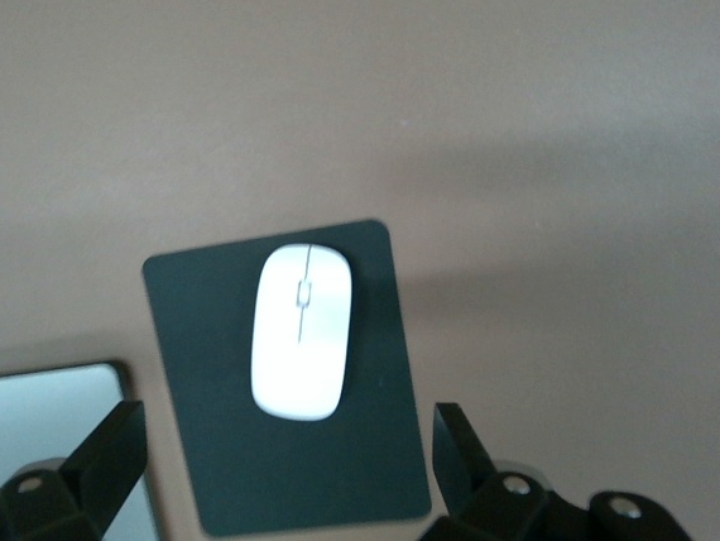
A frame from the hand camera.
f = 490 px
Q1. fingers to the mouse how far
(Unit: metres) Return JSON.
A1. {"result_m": 0.134}

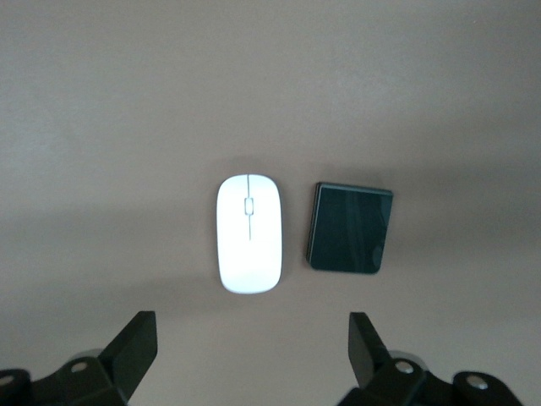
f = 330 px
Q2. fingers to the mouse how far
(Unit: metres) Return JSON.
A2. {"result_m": 0.135}

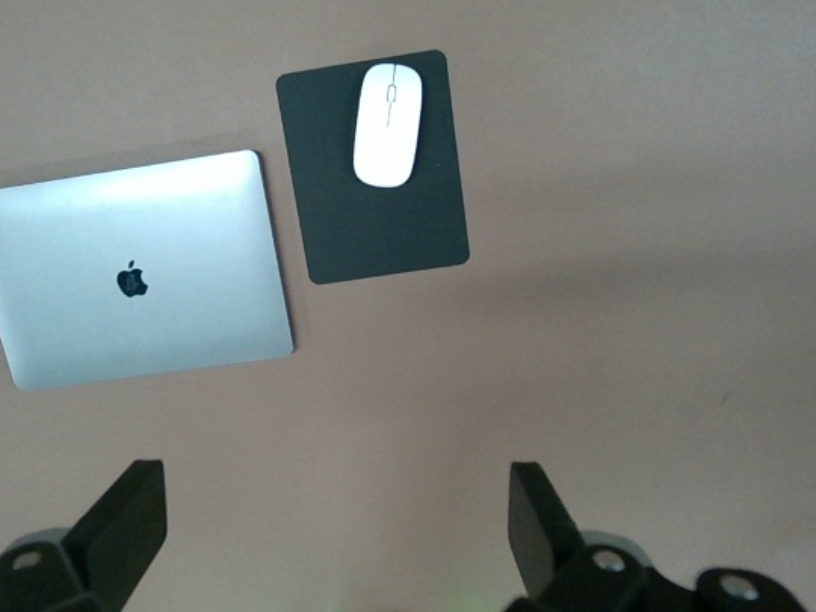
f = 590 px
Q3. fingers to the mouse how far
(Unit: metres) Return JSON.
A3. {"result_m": 0.438}

